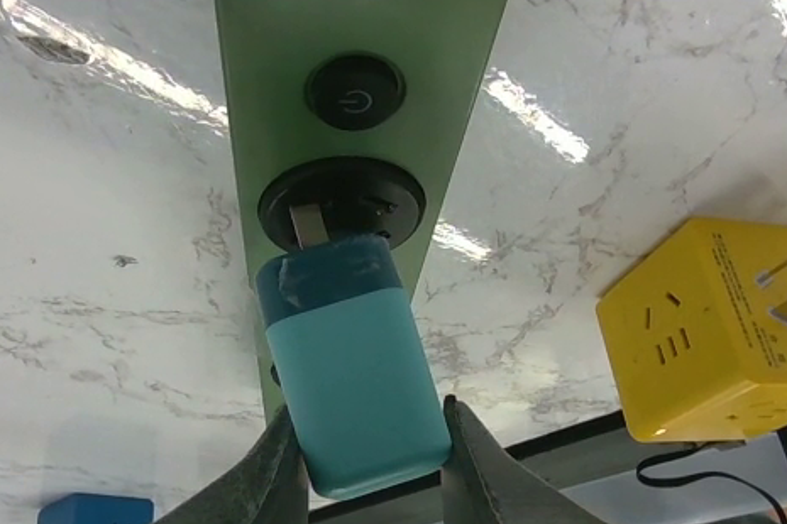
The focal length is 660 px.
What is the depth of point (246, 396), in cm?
31.9
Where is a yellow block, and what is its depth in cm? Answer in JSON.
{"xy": [706, 364], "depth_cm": 20.6}
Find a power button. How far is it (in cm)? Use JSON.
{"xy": [352, 92], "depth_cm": 11.4}
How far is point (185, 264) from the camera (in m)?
0.211
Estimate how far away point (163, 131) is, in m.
0.159
